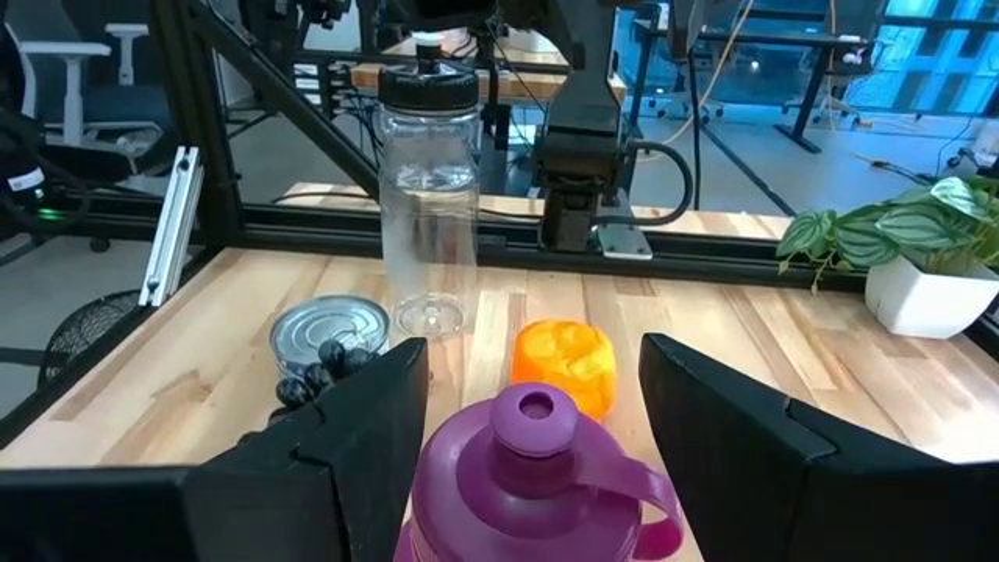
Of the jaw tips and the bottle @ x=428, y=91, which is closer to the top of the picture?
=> The bottle @ x=428, y=91
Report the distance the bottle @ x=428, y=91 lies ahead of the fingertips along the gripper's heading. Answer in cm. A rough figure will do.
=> About 24 cm
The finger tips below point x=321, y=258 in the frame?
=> Yes
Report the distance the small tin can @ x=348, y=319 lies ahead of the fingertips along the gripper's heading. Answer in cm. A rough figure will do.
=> About 25 cm
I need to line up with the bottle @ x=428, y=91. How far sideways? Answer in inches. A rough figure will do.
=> 2 in left
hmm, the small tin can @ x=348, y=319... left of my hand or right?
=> Left
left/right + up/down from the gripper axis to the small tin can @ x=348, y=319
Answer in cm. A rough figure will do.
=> 12 cm left and 11 cm down
